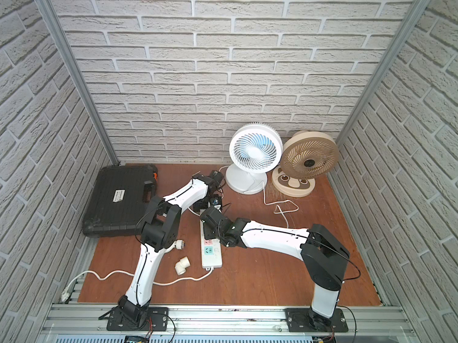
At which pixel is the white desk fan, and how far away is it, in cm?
(255, 148), 90.8 cm
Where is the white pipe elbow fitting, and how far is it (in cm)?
(181, 266), 84.5 cm
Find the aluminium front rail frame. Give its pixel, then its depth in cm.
(213, 332), 73.9 cm
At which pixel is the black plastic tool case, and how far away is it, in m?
(121, 198), 0.985 m
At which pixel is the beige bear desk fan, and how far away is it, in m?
(306, 157), 0.923 m
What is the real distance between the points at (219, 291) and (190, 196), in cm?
40.0
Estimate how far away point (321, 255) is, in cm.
47.5
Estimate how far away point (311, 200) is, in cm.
107.9
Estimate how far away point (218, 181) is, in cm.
87.7
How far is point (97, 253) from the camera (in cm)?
90.9
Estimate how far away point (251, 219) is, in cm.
101.7
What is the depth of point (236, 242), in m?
0.637
